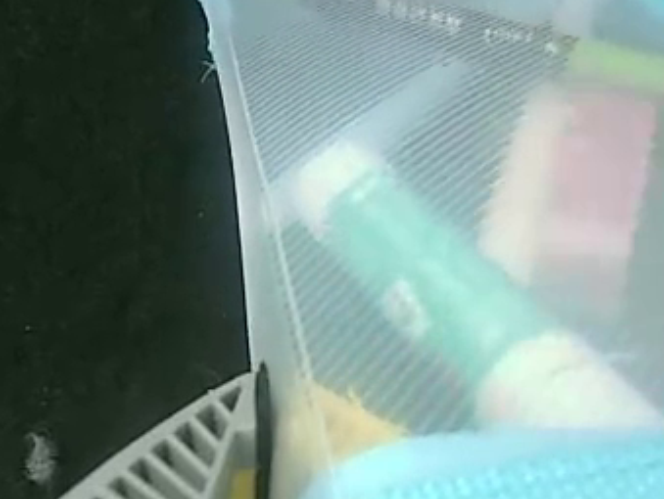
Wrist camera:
Of the red eraser near (596, 177) and the point at (555, 494), which is a longer way from the camera?
the red eraser near (596, 177)

For this image, determine the depth of the thin pen near (498, 22).
26.7 centimeters

Quick sanity check: the point at (224, 16) more than 20 centimeters out from the camera? Write 1 for yes and 0 for no.
1

I need to know: is the point at (335, 488) over 20 centimeters from the camera? Write 1 for yes and 0 for no.
0

Can you tell me whether the point at (467, 468) or the point at (380, 12) is closer to the camera?
the point at (467, 468)

